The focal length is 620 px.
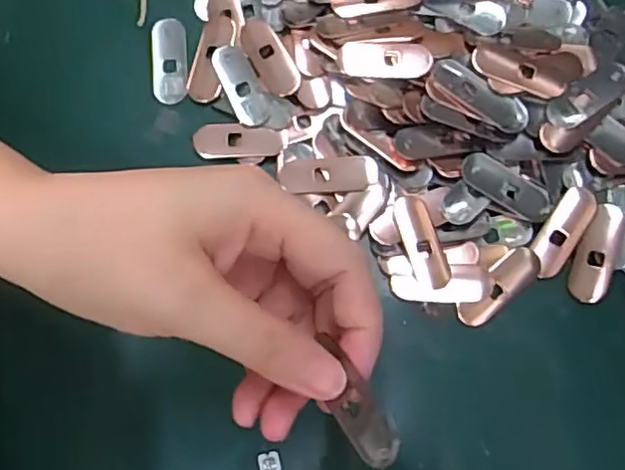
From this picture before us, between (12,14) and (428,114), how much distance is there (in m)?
0.24

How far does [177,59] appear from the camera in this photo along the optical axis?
34.8cm

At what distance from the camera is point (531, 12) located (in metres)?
0.34

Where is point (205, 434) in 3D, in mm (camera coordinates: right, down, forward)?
(-53, 99, 306)

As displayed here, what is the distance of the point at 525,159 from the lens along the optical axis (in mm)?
325

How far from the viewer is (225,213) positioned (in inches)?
7.31

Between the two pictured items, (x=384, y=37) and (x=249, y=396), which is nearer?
(x=249, y=396)

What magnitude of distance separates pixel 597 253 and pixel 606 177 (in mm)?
40

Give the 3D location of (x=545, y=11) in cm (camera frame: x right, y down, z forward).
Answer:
(12.9, -12.3, 34.1)

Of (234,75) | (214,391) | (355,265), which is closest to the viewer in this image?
(355,265)

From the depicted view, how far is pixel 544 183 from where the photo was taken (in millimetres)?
324

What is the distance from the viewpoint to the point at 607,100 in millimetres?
324

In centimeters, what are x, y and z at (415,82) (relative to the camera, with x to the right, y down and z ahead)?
(5.4, -8.1, 32.7)

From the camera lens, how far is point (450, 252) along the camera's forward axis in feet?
1.05

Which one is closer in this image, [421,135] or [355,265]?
[355,265]

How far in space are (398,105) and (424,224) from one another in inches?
2.52

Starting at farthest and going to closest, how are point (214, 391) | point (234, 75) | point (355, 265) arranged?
point (234, 75)
point (214, 391)
point (355, 265)

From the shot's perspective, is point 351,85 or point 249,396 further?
point 351,85

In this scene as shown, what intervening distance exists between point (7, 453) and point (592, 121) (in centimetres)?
34.3

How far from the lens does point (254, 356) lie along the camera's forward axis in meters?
0.19

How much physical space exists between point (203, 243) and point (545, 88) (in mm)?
219

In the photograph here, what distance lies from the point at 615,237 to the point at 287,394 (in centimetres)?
20.2

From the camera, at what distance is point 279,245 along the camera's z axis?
0.629 feet
